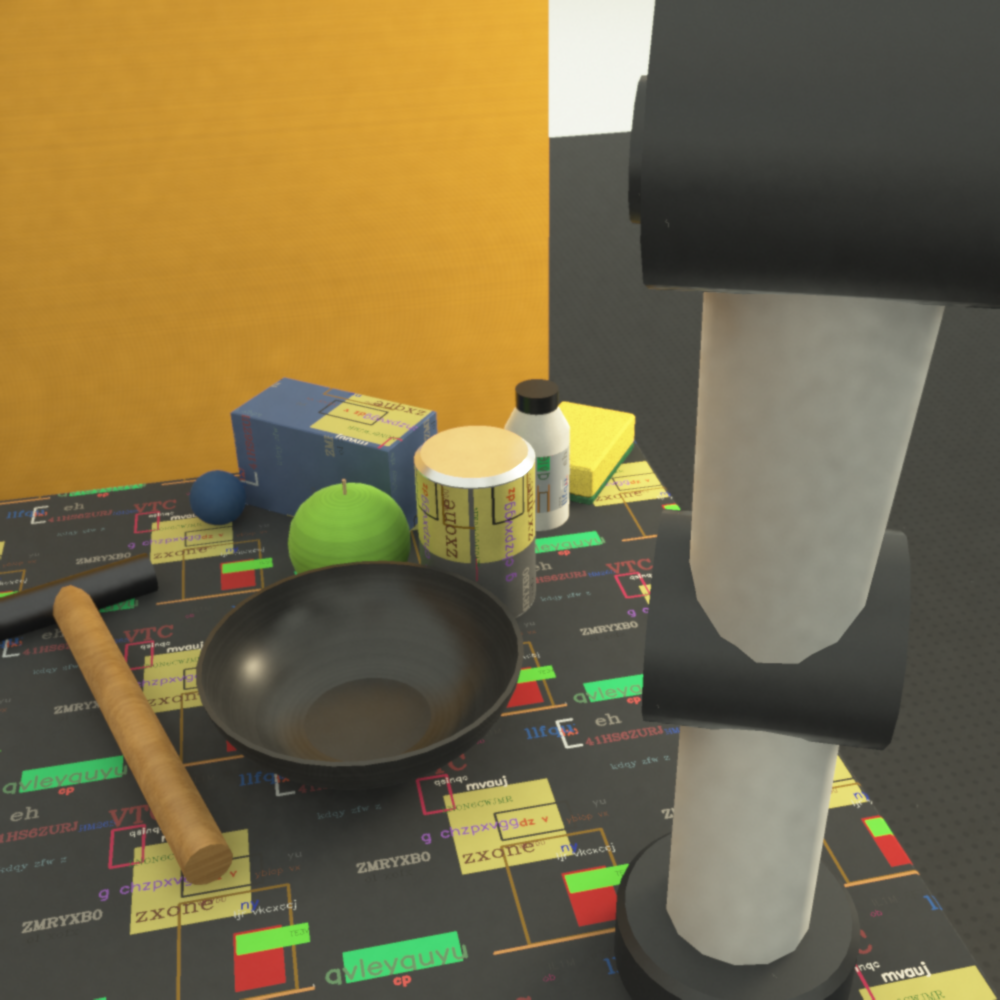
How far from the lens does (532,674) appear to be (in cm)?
73.3

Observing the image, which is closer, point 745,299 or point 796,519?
point 745,299

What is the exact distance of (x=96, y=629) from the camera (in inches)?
29.07

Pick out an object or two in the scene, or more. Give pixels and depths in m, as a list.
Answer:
- bowl [360,673]: 0.730 m
- bottle [548,447]: 0.836 m

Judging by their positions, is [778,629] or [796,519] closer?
[796,519]

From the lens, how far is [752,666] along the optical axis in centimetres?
42.3

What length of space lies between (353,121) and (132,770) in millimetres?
693

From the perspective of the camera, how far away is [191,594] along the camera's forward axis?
811 mm

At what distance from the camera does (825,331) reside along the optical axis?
11.59 inches

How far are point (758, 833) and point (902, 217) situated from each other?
0.29 m

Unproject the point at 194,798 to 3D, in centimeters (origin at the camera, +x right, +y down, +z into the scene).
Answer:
(-15.5, 15.1, 61.8)

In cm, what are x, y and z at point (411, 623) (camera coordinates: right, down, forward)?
(-5.4, 7.5, 74.5)

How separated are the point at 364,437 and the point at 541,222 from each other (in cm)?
47.1

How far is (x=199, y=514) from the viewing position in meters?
0.87

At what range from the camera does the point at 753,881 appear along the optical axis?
0.49 m

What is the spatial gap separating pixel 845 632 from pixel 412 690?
1.152 feet

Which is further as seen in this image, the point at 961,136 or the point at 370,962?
the point at 370,962

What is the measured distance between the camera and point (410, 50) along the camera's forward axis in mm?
1109
